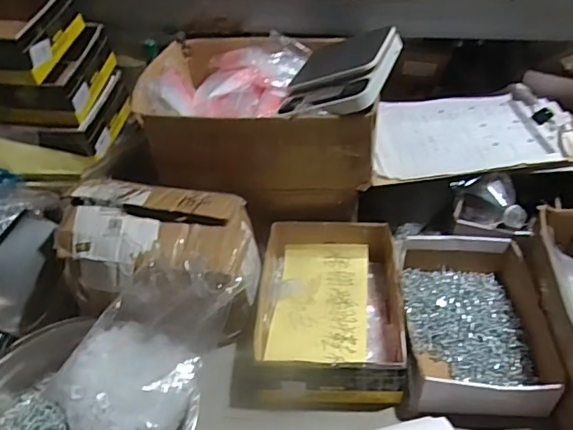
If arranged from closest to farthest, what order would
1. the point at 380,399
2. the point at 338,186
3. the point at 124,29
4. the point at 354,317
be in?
the point at 380,399 → the point at 354,317 → the point at 338,186 → the point at 124,29

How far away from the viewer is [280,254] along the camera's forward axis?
78.3 cm

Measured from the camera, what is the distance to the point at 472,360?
641 millimetres

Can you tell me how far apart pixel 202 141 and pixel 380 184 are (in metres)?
0.27

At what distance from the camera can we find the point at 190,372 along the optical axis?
55.1cm

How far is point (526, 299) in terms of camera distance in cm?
67.8

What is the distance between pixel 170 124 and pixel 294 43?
296mm

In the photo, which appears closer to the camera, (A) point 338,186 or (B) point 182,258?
(B) point 182,258

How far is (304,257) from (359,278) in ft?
0.30

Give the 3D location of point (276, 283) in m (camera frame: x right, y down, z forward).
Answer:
(-0.013, 0.096, 0.737)

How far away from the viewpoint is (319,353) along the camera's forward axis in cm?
63.6

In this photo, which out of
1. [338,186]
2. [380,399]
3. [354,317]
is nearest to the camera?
[380,399]

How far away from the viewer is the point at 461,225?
30.39 inches

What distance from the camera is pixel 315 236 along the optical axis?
2.585ft

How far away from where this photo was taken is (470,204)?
824 mm

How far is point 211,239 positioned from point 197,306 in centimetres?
8.4

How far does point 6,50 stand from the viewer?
73.0cm

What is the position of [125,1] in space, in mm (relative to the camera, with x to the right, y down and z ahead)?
(-263, -349, 874)

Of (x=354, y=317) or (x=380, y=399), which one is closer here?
(x=380, y=399)

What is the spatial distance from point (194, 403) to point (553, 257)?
444mm

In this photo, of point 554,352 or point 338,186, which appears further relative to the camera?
point 338,186

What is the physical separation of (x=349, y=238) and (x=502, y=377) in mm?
285

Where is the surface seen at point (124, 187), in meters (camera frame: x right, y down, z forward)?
(-0.210, -0.036, 0.697)
